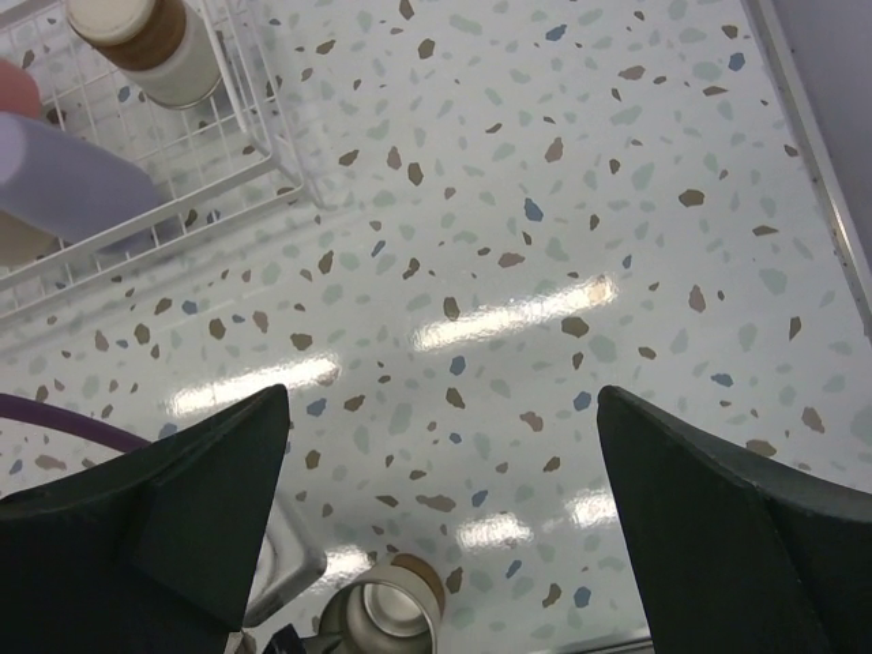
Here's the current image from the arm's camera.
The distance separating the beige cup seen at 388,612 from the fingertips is 33.3 cm.
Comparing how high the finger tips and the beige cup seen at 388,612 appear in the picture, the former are higher.
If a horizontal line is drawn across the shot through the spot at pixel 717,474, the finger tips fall above it.
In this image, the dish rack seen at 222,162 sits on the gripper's left.
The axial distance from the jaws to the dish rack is 34.0 cm.
